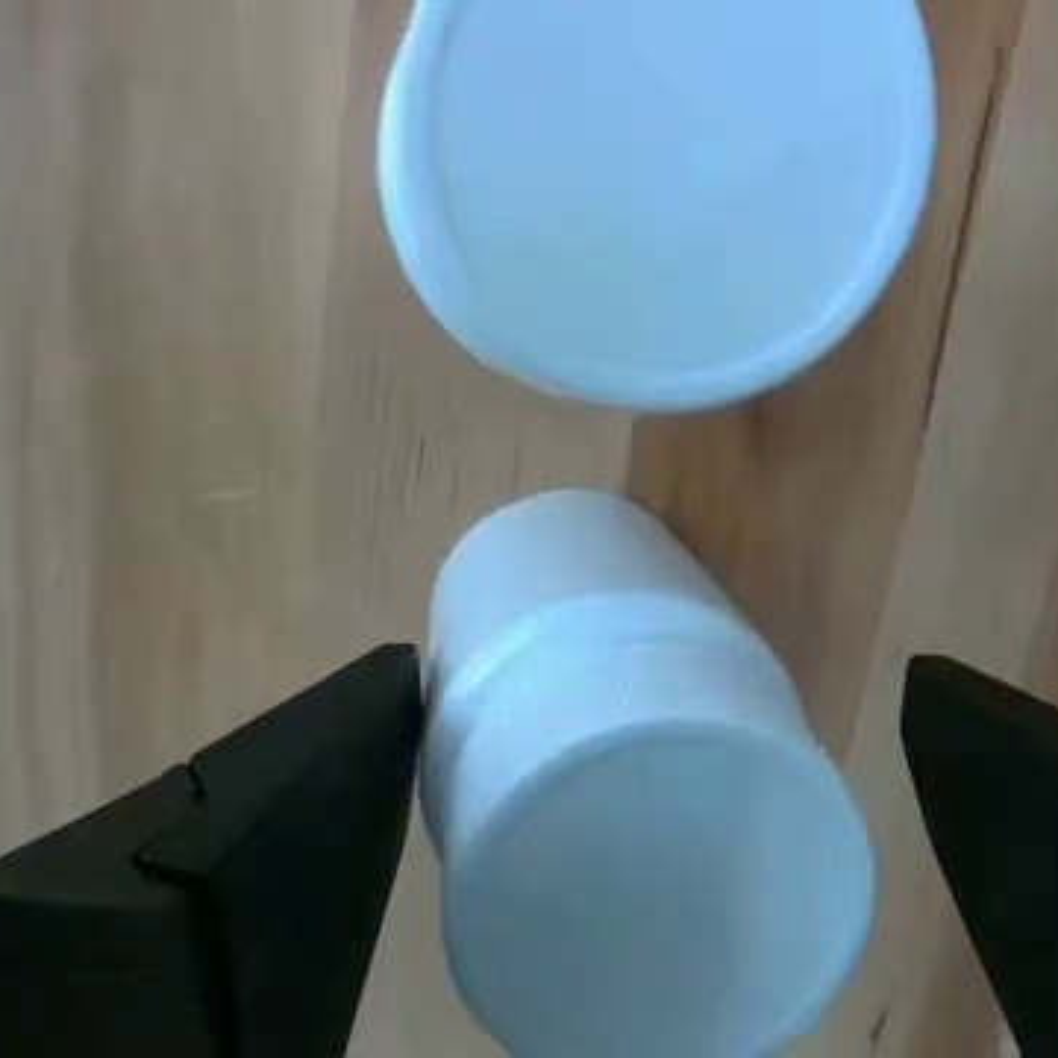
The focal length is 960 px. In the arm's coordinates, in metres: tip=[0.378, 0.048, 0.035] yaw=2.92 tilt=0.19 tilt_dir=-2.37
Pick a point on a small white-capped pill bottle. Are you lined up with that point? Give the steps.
Small white-capped pill bottle: at (645, 794)
Spot straight below the gripper: (680, 703)
Gap right in the picture ≈ -0.010 m
Gap up in the picture ≈ 0.006 m, after correcting for the viewing angle (in raw pixels, the point is below the landing spot)
Picture right, in the arm's axes = (cos(yaw), sin(yaw)) = (cos(2.92), sin(2.92)) = (-0.976, 0.220)
Picture up, in the arm's axes = (-sin(yaw), cos(yaw)) = (-0.220, -0.976)
Move = gap right × picture right + gap up × picture up = -0.010 × (-0.976, 0.220) + 0.006 × (-0.220, -0.976) = (0.008, -0.008) m
Goal = tip + move = (0.378, 0.048) + (0.008, -0.008) = (0.386, 0.040) m
Length of the move = √(0.008² + (-0.008)²) = 0.011 m
Lined up (within 0.02 m)? 0.011 < 0.02, so yes
